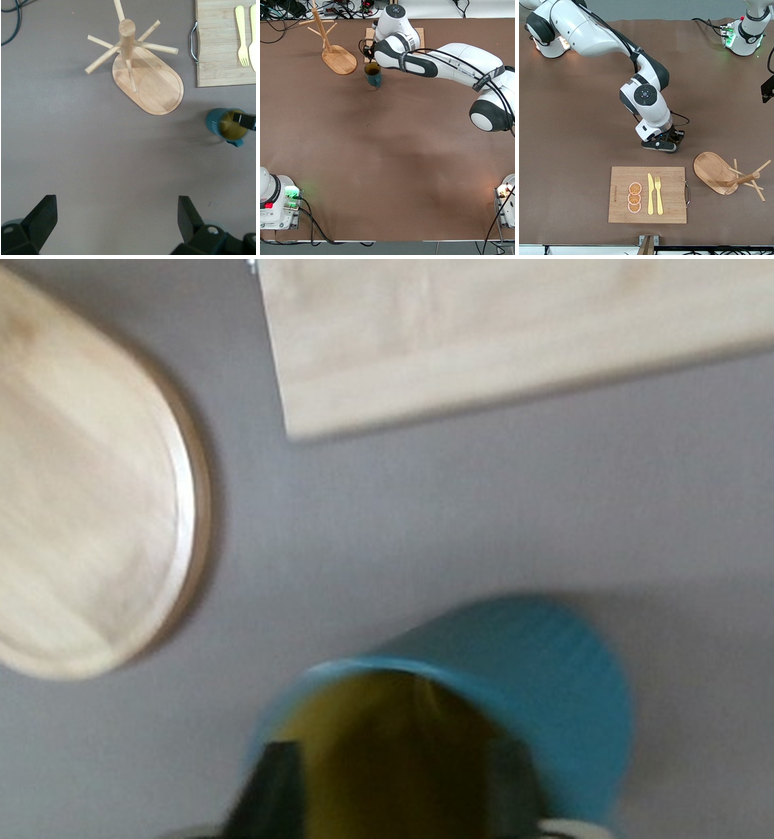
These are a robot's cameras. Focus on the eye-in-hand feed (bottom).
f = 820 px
- Does the camera see the point at (133, 562) from a shorter distance than the point at (528, 306)? (Y/N)
- N
- What's the 3D distance the point at (133, 562) to the point at (188, 667)?
- Straight line: 4.7 cm.
- From the camera, how far is the point at (205, 442)?
- I'd estimate 30.9 cm.
- Which is more close to camera, the point at (188, 667) or the point at (552, 672)?
- It's the point at (552, 672).
- For this image, is the point at (749, 757) less than 50 cm away from the camera? (Y/N)
- Y
- Need depth of the point at (112, 446) from the camera.
- Estimated at 30.9 cm.
